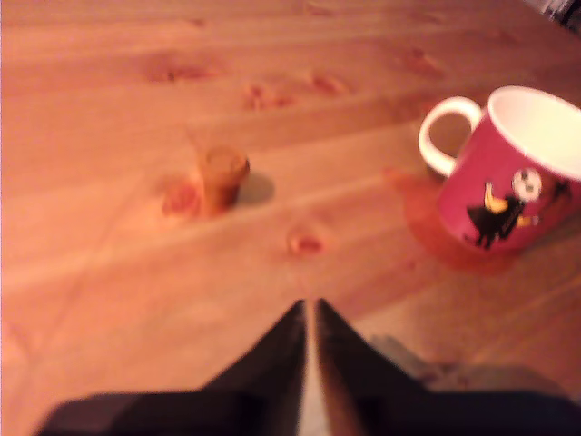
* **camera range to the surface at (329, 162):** 12.2 inches
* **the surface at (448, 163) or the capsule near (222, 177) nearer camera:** The capsule near (222, 177)
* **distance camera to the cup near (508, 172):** 9.2 inches
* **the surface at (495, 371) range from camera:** 9.0 inches
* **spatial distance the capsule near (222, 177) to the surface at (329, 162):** 4.1 inches
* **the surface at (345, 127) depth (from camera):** 13.6 inches
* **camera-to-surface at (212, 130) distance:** 11.9 inches
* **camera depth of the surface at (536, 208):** 9.4 inches
